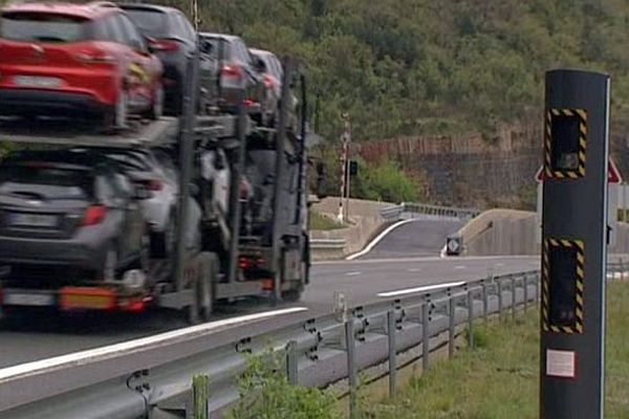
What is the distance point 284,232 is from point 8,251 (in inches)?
309

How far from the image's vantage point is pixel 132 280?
18344 mm

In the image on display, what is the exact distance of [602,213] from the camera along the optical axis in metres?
10.8

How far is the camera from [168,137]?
19.3 meters

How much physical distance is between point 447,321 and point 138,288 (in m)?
3.63

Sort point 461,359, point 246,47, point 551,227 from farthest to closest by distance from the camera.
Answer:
point 246,47 > point 461,359 > point 551,227

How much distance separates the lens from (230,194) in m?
22.0

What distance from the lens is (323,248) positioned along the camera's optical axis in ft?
199

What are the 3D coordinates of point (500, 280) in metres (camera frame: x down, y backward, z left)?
(1.15, -26.72, -3.02)

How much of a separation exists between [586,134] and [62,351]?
7768mm

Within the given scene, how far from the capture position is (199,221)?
20672mm

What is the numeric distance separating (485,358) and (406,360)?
281cm

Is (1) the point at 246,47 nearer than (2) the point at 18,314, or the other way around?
(2) the point at 18,314

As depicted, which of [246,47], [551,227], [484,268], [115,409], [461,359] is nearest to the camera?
[115,409]

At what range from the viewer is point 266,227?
24.4 metres

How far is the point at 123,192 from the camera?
1817 centimetres

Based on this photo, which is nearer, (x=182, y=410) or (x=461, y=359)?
(x=182, y=410)

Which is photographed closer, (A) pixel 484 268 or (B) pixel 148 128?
(B) pixel 148 128

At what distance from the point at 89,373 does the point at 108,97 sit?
4.36 metres

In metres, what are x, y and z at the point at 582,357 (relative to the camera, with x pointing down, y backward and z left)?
(0.98, -10.92, -1.78)

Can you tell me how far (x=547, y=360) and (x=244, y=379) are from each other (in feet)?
8.99

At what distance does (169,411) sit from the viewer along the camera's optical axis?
841cm

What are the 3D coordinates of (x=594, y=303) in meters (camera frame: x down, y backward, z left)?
(0.62, -10.84, -1.85)
